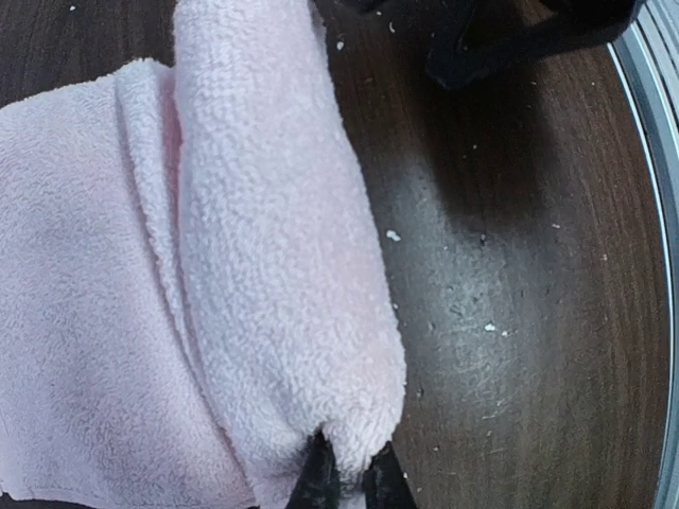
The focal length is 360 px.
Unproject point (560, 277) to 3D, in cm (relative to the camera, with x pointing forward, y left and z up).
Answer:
(13.1, -8.8, -0.5)

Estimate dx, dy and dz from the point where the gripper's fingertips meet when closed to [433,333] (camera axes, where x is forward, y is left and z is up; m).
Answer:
(0.029, -0.029, 0.029)

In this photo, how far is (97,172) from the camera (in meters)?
0.09

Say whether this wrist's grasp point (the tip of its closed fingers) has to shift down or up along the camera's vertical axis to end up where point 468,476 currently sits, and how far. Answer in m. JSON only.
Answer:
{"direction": "down", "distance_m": 0.034}

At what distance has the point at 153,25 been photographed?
10.8 cm

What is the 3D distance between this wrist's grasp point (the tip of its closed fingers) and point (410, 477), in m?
0.05

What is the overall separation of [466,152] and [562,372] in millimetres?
101

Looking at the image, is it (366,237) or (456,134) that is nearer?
(366,237)

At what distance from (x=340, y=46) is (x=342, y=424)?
127 mm

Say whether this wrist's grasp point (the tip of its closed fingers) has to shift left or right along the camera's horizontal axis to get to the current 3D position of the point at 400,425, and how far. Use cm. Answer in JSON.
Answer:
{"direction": "right", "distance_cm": 1.8}

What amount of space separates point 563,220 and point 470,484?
4.62 inches

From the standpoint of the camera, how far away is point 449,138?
124 mm

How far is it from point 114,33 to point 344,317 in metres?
0.15

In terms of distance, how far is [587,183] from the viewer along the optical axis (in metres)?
0.13

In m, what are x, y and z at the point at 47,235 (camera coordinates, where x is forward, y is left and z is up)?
(0.089, 0.100, 0.010)

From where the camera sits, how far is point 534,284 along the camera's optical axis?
0.422ft

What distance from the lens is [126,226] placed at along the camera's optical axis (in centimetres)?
9.4

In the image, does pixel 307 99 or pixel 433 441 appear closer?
pixel 307 99

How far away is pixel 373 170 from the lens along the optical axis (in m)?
0.12

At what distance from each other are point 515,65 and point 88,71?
182mm

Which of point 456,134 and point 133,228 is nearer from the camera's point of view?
point 133,228

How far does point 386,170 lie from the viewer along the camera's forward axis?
0.12 metres

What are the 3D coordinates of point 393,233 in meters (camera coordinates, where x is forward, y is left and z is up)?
(0.120, -0.015, 0.011)

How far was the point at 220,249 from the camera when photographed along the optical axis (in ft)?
0.26

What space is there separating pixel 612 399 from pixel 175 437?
0.19 metres
